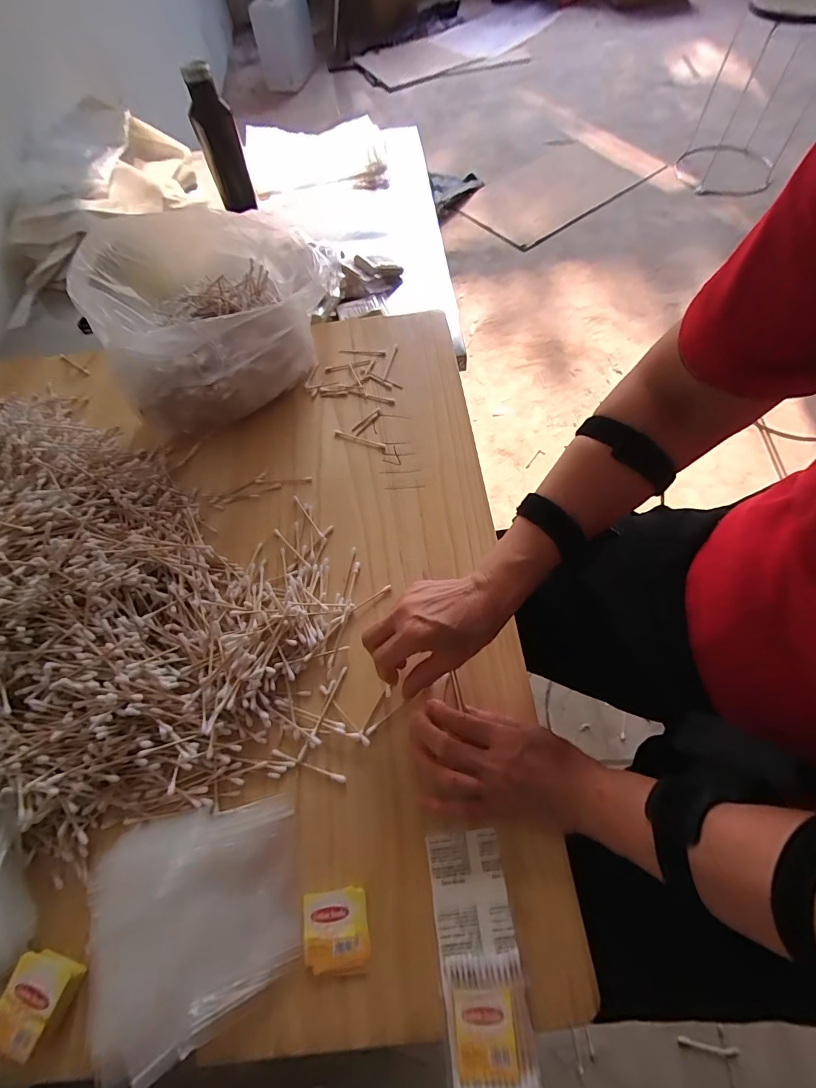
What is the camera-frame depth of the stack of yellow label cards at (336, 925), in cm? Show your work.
Opposite edges: (339, 889), (339, 975)
Actual size parallel to the image plane ~ 6.6 cm
Apparent size = 975 - 889 = 86 px
Focal length ~ 440 px
Distance = focal length * actual size / apparent size = 440 * 6.6 / 86 = 33.8 cm
